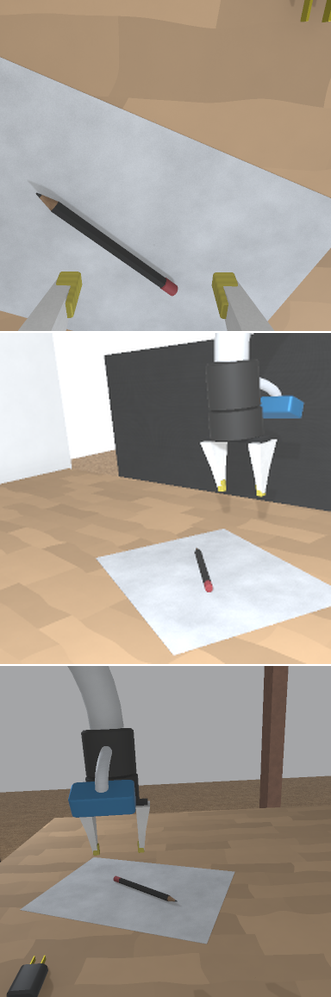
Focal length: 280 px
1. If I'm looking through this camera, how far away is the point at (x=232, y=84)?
approx. 18.4 centimeters
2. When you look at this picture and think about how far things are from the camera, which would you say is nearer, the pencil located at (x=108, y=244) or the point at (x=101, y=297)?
the pencil located at (x=108, y=244)
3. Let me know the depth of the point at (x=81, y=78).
approx. 17.5 centimeters
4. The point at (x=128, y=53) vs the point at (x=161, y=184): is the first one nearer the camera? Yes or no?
yes
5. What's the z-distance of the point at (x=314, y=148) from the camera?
approx. 20.6 centimeters
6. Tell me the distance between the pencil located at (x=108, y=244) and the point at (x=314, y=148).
approx. 16.9 centimeters
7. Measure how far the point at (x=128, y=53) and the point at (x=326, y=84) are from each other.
approx. 13.0 centimeters
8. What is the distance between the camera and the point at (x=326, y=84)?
approx. 18.8 centimeters
